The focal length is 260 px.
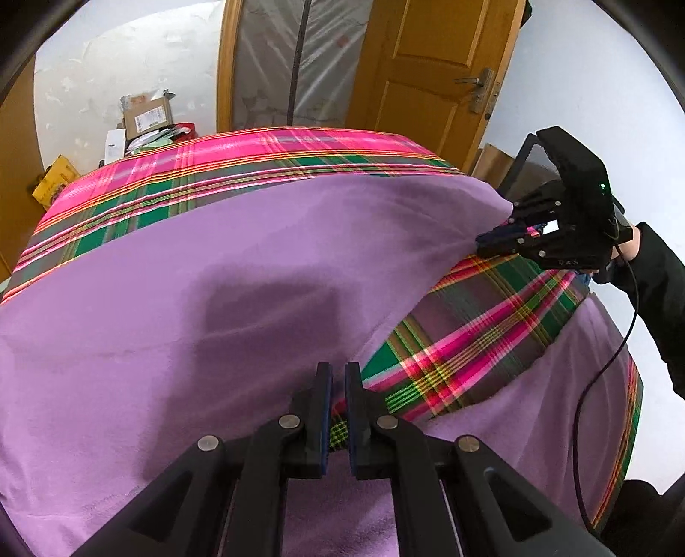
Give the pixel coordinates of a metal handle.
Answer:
[475, 82]

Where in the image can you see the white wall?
(129, 52)

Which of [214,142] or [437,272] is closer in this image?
[437,272]

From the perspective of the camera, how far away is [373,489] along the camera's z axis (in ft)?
0.307

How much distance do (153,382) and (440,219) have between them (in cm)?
29.4

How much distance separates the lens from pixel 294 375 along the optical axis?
0.429 feet

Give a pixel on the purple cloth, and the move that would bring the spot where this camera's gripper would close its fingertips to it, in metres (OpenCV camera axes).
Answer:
(214, 257), offset (-0.089, -0.065, 0.040)

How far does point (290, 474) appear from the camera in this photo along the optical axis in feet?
0.217

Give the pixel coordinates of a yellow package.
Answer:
(54, 182)

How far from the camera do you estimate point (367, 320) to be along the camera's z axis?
0.165 metres

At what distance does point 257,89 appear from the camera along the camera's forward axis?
1042mm

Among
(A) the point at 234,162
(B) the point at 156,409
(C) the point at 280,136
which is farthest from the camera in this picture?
(C) the point at 280,136

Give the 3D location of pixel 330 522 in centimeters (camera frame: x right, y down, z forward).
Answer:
(-0.4, 9.5, 8.2)

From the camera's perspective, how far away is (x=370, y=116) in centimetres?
119.1

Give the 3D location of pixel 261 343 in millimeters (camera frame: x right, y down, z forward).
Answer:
(-44, 24, 140)

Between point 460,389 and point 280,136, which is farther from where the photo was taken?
point 280,136

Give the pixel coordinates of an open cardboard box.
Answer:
(148, 116)

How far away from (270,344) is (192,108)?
123.8 cm

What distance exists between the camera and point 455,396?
0.479ft

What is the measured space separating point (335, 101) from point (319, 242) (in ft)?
5.348

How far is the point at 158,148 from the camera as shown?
0.325 metres

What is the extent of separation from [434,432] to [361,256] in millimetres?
135

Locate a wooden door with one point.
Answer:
(433, 64)
